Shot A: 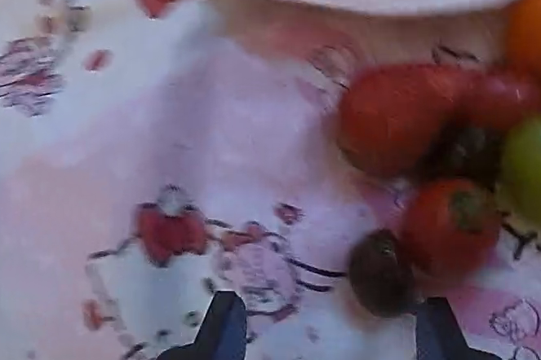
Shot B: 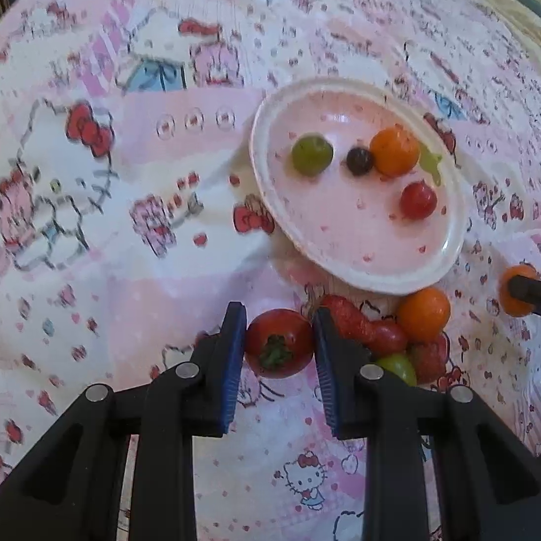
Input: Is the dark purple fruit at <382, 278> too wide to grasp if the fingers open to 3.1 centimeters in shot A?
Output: no
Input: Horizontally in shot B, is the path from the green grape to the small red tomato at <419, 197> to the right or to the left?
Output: right
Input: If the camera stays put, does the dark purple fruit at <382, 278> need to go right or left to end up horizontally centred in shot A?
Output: left
